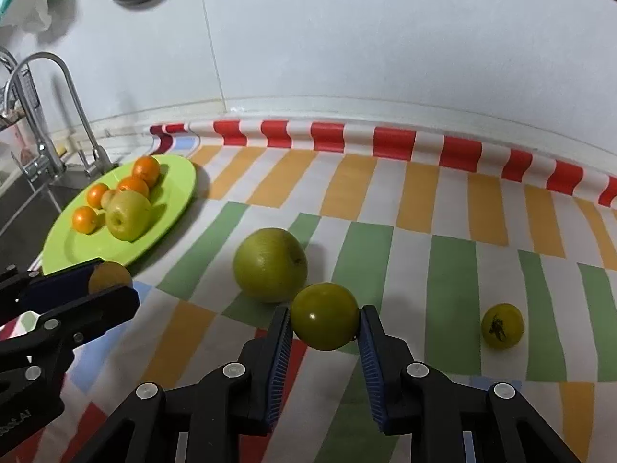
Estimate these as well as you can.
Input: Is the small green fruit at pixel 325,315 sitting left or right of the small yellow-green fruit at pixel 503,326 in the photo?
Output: Left.
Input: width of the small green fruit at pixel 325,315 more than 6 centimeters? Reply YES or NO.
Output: NO.
